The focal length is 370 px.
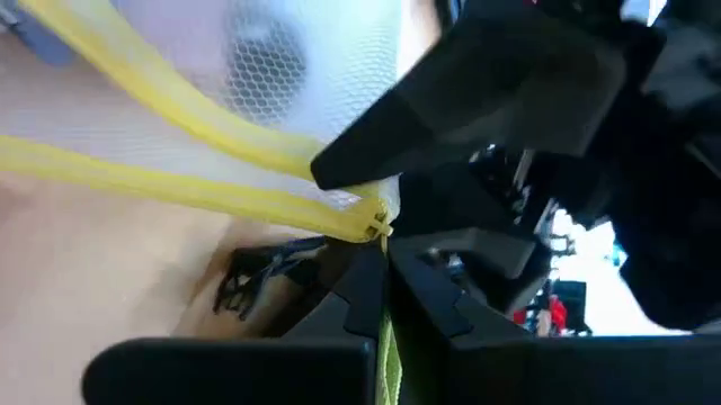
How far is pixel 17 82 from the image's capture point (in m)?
0.120

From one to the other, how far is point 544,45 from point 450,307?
7.5cm

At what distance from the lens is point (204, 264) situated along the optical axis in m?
0.183

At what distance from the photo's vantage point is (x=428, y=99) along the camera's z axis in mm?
103

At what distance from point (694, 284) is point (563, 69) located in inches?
3.29

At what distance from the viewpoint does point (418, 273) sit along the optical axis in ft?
0.278

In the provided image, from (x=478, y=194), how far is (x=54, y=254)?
0.520ft

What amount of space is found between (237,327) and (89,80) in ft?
0.446

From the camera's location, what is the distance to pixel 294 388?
0.037 m

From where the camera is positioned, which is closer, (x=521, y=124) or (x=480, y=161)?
(x=521, y=124)

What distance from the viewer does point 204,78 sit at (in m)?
0.178

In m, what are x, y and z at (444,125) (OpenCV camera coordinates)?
(0.023, -0.021, 0.100)

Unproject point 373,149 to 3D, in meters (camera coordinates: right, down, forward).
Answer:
(0.004, -0.015, 0.103)

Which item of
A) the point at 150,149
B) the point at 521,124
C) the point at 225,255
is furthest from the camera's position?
the point at 225,255

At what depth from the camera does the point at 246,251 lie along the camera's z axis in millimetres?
198

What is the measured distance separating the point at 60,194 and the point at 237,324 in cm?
10.7

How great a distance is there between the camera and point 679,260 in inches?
4.66

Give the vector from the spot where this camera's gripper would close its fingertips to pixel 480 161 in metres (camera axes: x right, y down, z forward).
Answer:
(0.042, -0.037, 0.050)

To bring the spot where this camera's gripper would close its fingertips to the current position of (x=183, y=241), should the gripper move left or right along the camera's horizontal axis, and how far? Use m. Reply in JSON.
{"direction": "left", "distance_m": 0.094}

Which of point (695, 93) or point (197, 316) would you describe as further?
point (197, 316)

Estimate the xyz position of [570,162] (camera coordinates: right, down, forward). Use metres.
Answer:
(0.077, -0.015, 0.133)

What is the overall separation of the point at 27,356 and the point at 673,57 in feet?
0.752

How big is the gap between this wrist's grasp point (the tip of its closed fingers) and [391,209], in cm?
2.2

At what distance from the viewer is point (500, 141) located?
0.107 metres

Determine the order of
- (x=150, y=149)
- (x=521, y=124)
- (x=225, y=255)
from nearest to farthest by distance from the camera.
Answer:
(x=521, y=124) < (x=150, y=149) < (x=225, y=255)

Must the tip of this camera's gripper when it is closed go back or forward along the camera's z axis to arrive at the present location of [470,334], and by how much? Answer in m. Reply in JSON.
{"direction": "back", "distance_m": 0.050}

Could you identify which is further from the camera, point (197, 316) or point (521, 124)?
point (197, 316)
